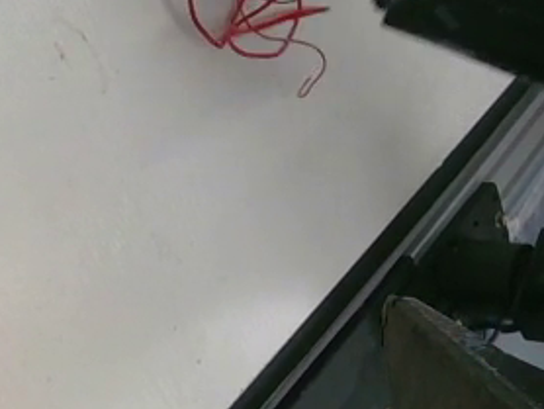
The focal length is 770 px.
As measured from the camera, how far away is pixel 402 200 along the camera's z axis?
0.60m

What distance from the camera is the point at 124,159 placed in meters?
0.40

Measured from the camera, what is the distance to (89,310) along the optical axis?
38.1cm

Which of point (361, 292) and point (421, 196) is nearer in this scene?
point (361, 292)

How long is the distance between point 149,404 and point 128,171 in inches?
5.03

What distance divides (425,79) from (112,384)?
1.192 feet

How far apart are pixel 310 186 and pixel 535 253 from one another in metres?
0.18

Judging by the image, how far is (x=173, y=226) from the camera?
42.4 centimetres

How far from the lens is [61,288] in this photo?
1.208 feet

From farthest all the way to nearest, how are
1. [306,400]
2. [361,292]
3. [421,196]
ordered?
[421,196]
[361,292]
[306,400]

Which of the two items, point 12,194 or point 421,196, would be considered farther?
point 421,196

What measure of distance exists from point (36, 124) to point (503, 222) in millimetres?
484

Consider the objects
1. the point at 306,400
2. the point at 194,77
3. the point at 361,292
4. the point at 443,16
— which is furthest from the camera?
the point at 361,292

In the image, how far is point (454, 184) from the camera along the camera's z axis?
660 mm

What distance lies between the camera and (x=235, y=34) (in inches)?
17.95

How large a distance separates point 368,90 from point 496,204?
0.673ft

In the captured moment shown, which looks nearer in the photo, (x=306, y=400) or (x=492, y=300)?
(x=306, y=400)

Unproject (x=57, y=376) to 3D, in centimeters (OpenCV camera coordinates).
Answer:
(-10.6, 8.5, 36.7)

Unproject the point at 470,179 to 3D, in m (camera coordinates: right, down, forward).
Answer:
(0.167, -0.021, 0.675)

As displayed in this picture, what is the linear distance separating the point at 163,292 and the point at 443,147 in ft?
1.04

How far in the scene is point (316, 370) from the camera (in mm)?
527

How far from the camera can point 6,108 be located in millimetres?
342

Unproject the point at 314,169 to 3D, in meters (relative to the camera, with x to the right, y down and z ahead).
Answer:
(0.027, -0.023, 0.518)
